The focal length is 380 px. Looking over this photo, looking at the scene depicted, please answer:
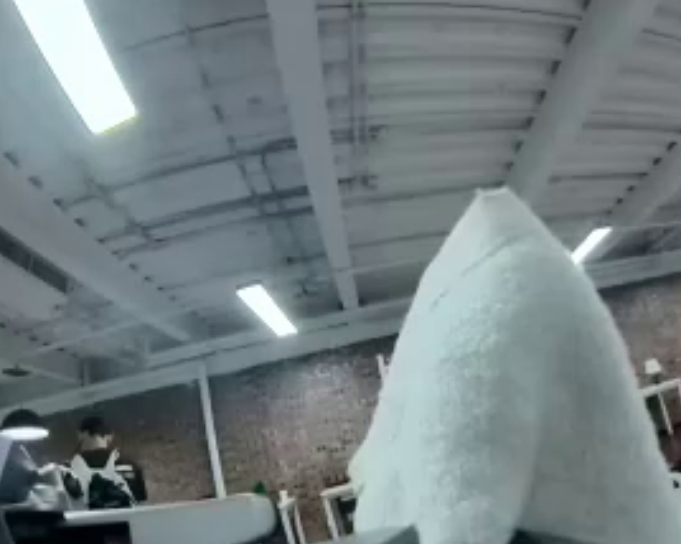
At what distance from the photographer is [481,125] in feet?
8.483

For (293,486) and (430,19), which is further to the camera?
(293,486)

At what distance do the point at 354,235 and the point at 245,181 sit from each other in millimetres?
1224

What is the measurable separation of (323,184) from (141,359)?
356.7 centimetres

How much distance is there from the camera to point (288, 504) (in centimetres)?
352.4

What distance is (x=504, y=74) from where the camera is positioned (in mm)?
2184

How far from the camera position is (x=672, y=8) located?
1.591 metres

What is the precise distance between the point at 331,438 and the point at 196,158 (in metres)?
3.237

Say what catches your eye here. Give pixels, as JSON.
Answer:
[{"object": "cloth", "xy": [484, 428]}]

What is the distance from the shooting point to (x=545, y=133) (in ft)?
7.911

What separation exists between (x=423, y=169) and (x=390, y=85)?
0.871 metres

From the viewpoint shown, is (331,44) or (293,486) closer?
(331,44)

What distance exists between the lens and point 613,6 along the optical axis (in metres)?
1.490

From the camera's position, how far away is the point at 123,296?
3367 millimetres

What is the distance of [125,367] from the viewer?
4781 millimetres

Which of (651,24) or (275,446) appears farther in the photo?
(275,446)

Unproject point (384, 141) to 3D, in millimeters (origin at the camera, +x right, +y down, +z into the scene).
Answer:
(276, -910, 2672)

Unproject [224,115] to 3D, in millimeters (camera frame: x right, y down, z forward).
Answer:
(-694, -901, 2301)
